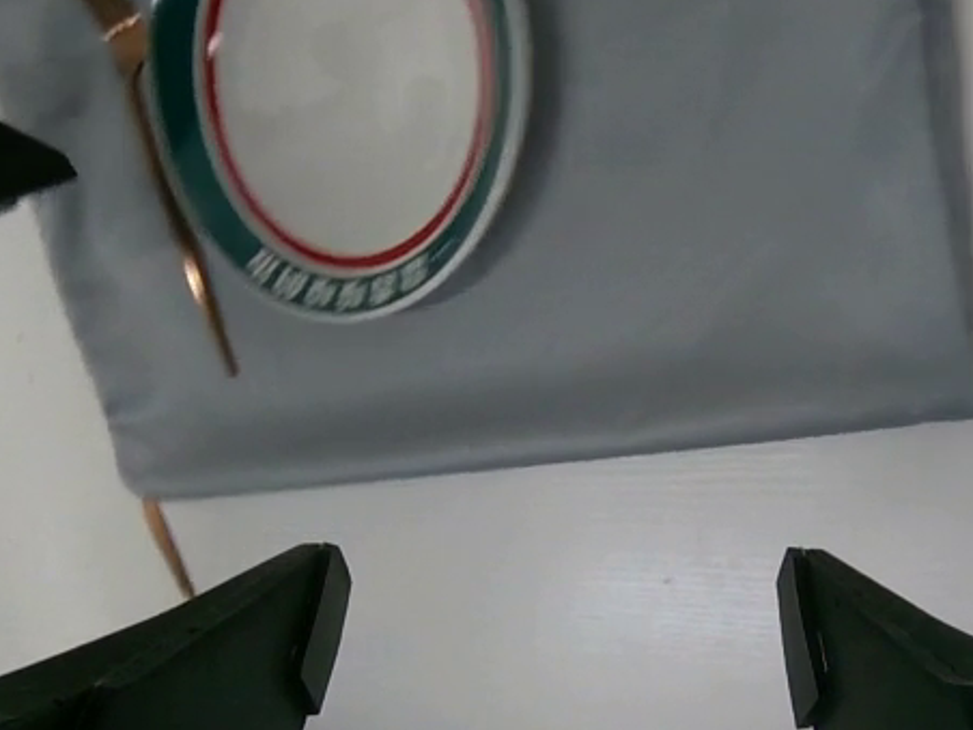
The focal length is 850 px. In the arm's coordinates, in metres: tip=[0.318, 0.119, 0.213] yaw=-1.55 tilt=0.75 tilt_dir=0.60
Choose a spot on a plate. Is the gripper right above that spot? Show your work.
Plate: pixel (341, 87)
Spot straight below the gripper: (811, 392)
Gap right in the image ≈ -0.210 m
Gap up in the image ≈ 0.117 m
Image right, in the arm's axes = (cos(yaw), sin(yaw)) = (cos(-1.55), sin(-1.55)) = (0.021, -1.000)
Image up, in the arm's axes = (-sin(yaw), cos(yaw)) = (1.000, 0.021)
Move = gap right × image right + gap up × image up = -0.210 × (0.021, -1.000) + 0.117 × (1.000, 0.021) = (0.113, 0.212) m
New position = tip + move = (0.318, 0.119) + (0.113, 0.212) = (0.431, 0.331) m
Length of the move = √(0.113² + 0.212²) = 0.240 m
Lined up (within 0.02 m)? 0.240 ≥ 0.02, so no
